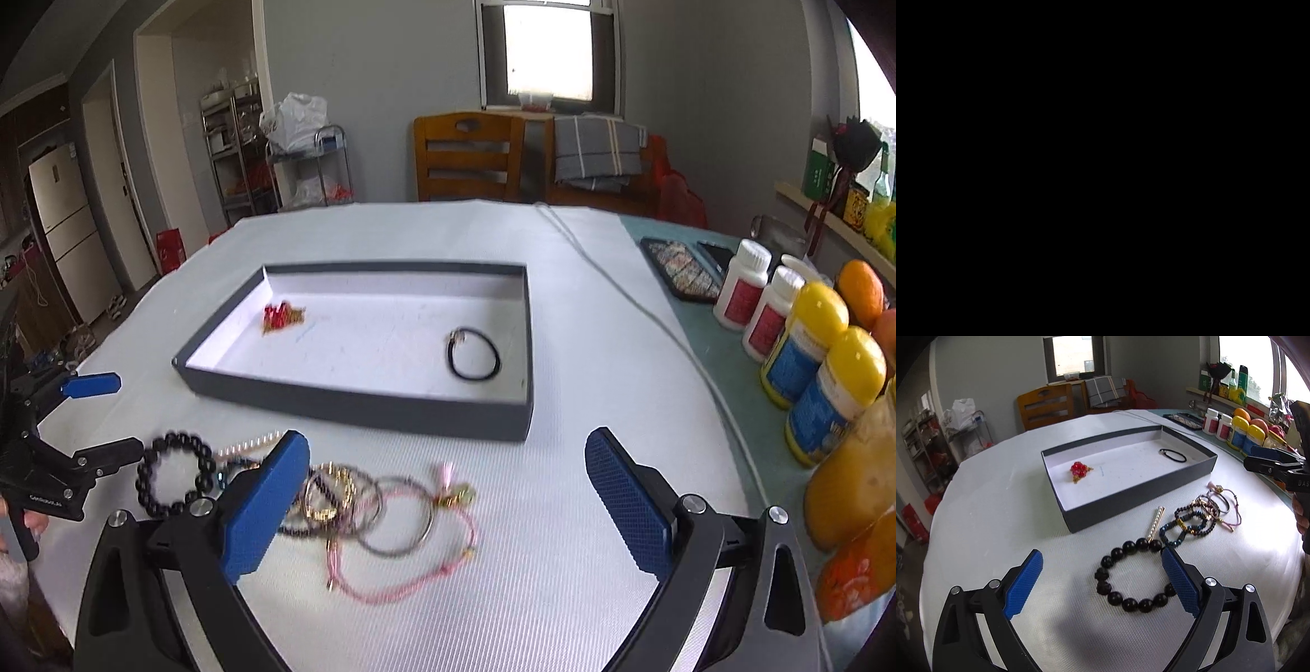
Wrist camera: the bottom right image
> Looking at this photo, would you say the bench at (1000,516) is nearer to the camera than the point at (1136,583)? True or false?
false
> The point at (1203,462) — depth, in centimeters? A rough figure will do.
22
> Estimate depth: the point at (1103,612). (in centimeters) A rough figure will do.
13
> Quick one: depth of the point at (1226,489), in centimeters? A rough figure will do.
23
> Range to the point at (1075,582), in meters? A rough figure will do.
0.15
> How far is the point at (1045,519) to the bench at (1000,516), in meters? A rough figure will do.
0.09
